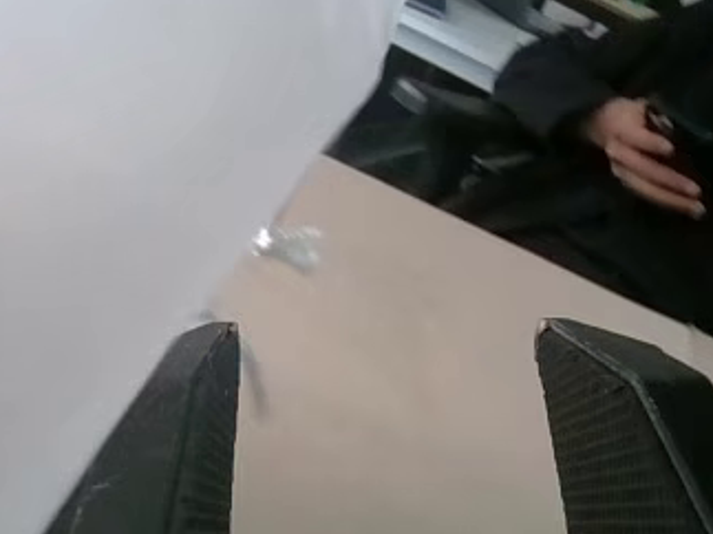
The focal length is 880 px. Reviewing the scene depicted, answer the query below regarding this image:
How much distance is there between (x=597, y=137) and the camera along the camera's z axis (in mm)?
977

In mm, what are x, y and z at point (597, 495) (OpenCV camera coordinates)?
(23, 22, 83)

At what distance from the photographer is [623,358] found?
85 mm

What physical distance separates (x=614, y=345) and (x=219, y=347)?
1.58 inches

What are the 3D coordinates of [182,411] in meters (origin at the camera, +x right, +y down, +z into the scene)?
(-0.015, 0.012, 0.073)

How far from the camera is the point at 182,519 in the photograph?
0.209ft

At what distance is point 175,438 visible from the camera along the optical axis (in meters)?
0.069

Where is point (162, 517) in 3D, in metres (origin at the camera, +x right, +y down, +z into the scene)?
(-0.014, 0.018, 0.062)

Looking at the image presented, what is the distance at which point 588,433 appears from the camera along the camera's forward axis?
0.087 m

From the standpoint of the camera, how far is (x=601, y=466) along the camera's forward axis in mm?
82

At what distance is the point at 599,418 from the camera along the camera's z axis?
0.084 metres

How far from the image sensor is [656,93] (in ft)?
3.343

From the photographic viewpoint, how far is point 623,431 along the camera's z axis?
0.078 metres
